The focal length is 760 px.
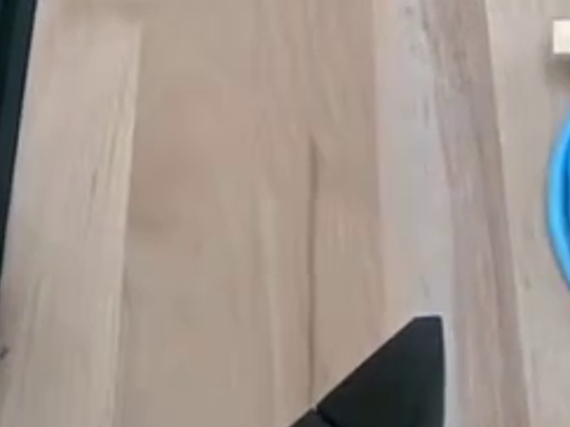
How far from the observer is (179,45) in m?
0.318

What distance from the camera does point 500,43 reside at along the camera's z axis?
0.294 metres

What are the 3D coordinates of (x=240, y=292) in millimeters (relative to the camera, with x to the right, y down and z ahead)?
(-14, 28, 278)

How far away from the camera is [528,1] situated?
298 millimetres

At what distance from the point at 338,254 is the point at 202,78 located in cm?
9.2

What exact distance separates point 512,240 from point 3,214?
188 millimetres

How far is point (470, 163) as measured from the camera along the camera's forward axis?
27.8 centimetres

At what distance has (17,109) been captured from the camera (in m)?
0.321

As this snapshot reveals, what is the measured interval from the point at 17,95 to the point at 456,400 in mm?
207

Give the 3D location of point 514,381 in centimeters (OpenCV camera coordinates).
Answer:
(7.8, 5.7, 24.9)

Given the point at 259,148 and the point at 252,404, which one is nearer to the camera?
the point at 252,404

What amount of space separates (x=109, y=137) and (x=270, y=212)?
71 mm

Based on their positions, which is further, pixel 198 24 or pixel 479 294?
pixel 198 24

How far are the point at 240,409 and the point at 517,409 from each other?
0.306 ft

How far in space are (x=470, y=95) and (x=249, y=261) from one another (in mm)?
105

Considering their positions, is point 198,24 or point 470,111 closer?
point 470,111

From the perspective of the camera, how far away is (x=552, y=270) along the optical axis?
0.259m

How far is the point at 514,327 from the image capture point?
255mm

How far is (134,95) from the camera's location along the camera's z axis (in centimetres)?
31.4

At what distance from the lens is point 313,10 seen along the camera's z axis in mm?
313

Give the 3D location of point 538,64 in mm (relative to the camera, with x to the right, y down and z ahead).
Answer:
(100, -59, 288)
